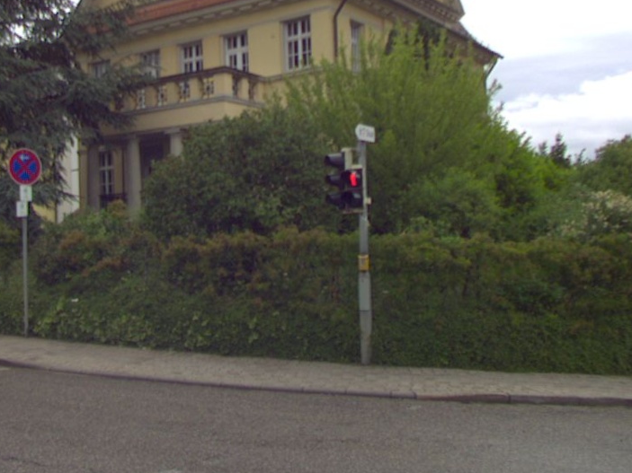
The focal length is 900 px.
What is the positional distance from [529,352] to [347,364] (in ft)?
7.95

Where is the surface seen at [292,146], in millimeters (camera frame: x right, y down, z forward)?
(-417, -1455, 15033)

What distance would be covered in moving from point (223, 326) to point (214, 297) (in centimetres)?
49

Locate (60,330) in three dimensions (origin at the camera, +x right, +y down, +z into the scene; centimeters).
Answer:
(-409, 149, 1397)

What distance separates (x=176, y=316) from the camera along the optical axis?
1324cm

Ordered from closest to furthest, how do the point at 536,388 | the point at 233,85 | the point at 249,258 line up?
the point at 536,388 → the point at 249,258 → the point at 233,85

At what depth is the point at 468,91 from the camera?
56.2 ft

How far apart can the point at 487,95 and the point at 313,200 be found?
14.5ft

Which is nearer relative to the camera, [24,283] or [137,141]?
[24,283]

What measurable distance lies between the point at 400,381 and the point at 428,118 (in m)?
6.20

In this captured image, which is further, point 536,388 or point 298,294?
point 298,294

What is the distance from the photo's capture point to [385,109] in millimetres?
17126

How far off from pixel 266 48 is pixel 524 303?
679 inches

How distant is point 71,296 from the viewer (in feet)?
46.8

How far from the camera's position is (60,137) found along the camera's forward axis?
23035mm

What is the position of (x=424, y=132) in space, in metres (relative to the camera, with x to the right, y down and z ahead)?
(1.86, -1.79, 16.46)

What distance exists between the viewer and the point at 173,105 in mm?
27217

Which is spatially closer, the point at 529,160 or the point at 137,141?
the point at 529,160

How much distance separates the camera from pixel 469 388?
10898 millimetres

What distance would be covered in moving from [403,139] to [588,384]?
6.87 m

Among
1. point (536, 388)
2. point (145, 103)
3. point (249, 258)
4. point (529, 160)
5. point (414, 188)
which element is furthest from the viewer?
point (145, 103)

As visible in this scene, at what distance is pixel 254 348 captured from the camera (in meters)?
12.9

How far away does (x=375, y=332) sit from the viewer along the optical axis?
1253 centimetres
